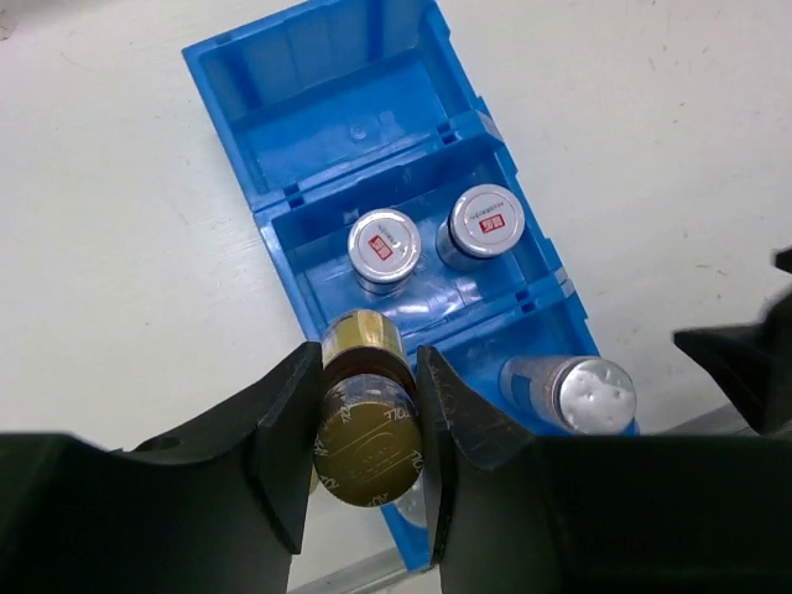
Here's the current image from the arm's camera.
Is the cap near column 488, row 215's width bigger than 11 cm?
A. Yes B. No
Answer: B
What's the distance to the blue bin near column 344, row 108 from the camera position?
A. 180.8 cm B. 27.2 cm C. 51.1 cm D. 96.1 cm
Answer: C
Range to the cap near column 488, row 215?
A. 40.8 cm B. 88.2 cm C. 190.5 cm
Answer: A
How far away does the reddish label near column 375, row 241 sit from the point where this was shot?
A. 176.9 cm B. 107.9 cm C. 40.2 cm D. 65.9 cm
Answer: C
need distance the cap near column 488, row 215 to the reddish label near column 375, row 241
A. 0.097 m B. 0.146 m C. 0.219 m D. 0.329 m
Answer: A
